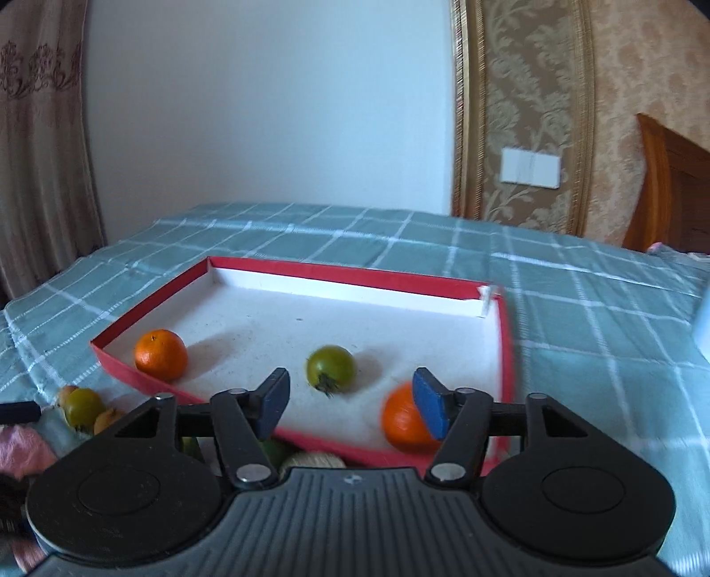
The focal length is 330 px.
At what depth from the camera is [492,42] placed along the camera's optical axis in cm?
59.0

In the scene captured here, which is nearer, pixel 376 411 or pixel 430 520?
pixel 430 520

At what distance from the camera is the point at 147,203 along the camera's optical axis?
964 mm

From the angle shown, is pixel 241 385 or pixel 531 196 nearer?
pixel 241 385

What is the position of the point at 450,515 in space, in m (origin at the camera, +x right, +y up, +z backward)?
(0.016, -0.036, -0.044)

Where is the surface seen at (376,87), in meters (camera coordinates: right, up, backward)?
(0.064, 0.555, -0.759)

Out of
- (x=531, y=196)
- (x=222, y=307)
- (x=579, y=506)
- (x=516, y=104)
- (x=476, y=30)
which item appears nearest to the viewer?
(x=579, y=506)

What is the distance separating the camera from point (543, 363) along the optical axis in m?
0.24

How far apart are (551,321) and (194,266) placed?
0.39 m

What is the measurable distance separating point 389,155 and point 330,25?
42.2 centimetres

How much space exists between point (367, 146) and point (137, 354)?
0.80 m

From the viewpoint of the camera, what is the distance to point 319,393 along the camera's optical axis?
22.8 cm

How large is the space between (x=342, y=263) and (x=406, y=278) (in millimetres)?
135

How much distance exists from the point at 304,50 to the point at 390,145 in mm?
370

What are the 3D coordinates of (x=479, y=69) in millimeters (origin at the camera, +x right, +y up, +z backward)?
(309, 552, -626)

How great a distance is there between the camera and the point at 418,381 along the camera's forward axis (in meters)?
0.12

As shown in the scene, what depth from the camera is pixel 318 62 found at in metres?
0.73

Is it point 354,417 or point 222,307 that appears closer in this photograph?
point 354,417

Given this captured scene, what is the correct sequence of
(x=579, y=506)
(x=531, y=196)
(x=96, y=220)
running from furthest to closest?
1. (x=96, y=220)
2. (x=531, y=196)
3. (x=579, y=506)

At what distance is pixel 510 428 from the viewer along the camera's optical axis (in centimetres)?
8.1

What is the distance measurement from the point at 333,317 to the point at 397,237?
24.0cm

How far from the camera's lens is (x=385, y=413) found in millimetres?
179

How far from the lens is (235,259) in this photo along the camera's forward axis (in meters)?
0.36
